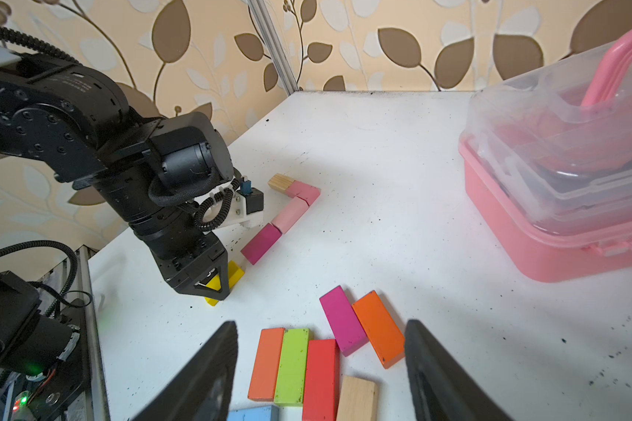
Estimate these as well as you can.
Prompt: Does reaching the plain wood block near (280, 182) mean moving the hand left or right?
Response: left

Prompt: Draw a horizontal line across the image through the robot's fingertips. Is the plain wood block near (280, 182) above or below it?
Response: above

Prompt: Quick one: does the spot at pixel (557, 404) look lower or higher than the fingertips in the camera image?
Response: lower

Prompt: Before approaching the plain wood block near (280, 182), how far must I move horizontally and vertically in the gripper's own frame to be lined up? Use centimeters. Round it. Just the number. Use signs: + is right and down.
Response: (-8, 11)

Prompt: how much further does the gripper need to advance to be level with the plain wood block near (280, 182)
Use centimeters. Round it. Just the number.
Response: 38

